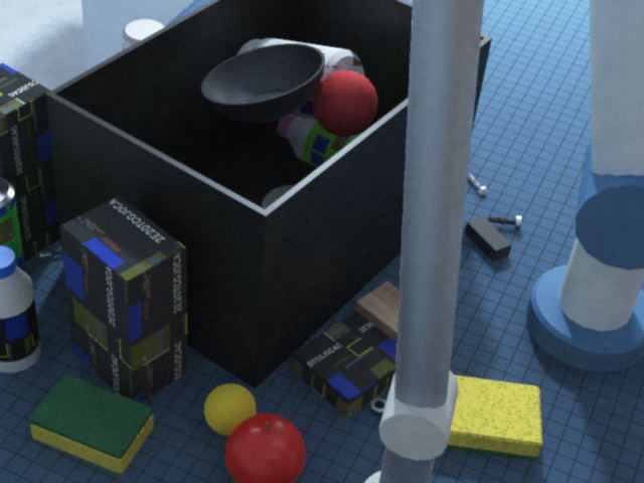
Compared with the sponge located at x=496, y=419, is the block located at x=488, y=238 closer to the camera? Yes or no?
no
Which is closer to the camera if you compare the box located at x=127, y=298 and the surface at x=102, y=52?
the box located at x=127, y=298
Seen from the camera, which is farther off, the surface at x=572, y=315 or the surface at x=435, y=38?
the surface at x=572, y=315
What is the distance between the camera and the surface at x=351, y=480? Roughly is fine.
approx. 99cm
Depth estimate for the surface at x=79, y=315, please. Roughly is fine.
approx. 102cm
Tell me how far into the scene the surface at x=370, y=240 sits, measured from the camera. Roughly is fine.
approx. 113cm
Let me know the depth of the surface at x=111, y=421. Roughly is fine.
approx. 98cm
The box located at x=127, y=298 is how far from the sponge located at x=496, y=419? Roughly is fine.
approx. 36cm
